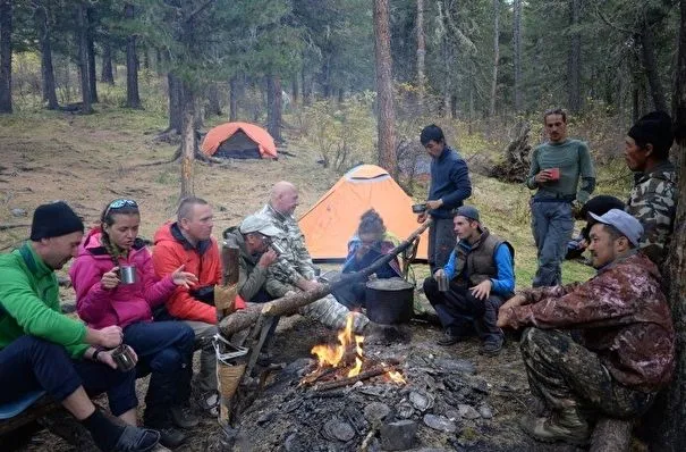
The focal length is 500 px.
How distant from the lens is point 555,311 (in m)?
2.78

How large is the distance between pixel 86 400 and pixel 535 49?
89.0 ft

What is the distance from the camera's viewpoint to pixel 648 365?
2.63m

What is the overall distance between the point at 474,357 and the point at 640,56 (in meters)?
10.3

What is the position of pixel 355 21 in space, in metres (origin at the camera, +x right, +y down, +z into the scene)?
(0.52, -8.48, 20.58)

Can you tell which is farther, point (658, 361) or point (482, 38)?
point (482, 38)

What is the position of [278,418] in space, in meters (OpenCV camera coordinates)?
(-0.41, 1.22, 3.16)

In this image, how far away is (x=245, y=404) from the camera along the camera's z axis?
11.0 feet

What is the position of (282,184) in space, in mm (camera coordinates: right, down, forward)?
(-540, -372, 4461)

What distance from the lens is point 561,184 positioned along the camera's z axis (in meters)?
4.77

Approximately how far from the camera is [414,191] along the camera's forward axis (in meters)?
10.6

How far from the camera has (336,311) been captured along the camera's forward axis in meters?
4.51

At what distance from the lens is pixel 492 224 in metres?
9.19

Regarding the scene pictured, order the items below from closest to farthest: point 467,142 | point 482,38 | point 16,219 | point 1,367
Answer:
point 1,367 → point 16,219 → point 467,142 → point 482,38

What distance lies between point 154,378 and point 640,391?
2.90 m

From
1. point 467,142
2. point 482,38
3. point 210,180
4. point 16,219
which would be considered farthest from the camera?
point 482,38

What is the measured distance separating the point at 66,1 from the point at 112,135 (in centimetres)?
627

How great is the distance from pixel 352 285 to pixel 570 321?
2655 millimetres

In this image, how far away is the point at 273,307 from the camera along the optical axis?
11.0ft

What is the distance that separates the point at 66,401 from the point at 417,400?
2069 mm

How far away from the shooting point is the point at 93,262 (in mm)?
3158

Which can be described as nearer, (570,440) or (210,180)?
(570,440)

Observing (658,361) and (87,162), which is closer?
(658,361)
